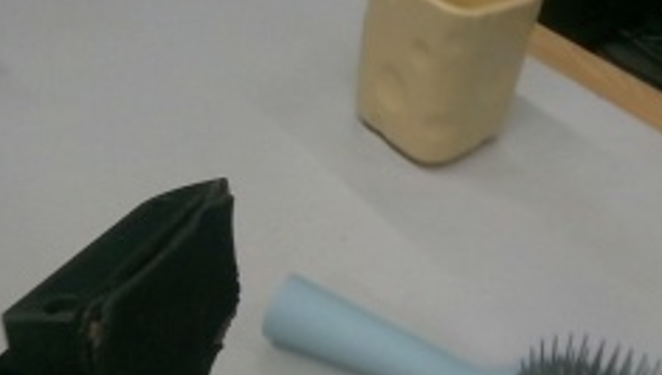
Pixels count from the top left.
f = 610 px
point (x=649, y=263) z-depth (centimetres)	33
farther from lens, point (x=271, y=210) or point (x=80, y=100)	point (x=80, y=100)
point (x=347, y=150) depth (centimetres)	39
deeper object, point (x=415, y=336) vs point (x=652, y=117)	point (x=652, y=117)
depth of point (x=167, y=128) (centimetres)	40
